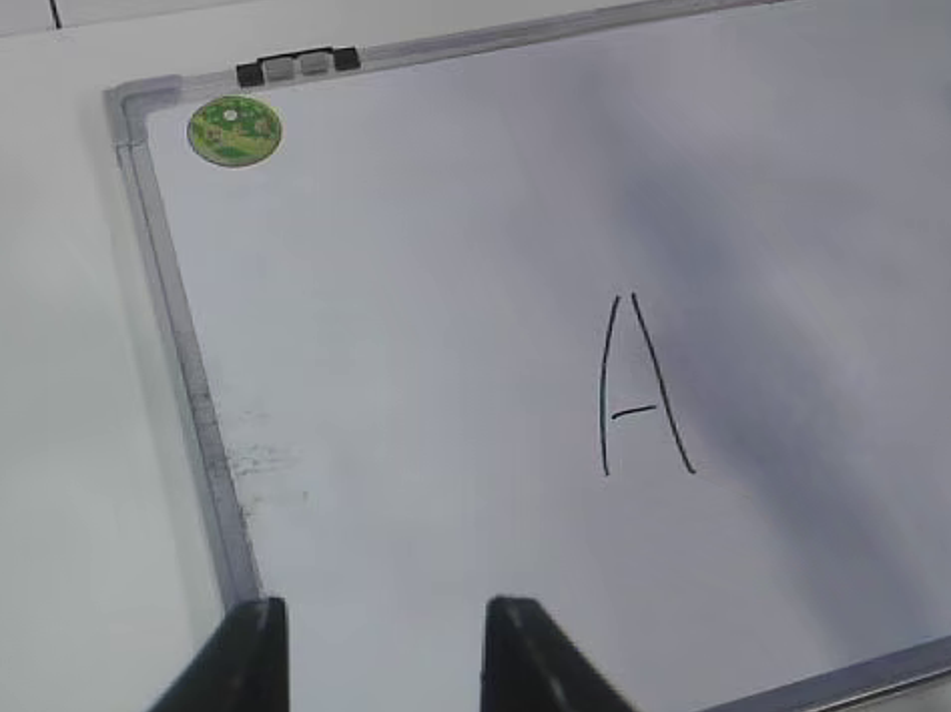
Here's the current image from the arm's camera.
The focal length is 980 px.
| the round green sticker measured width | 54 millimeters |
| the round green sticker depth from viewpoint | 585 millimeters |
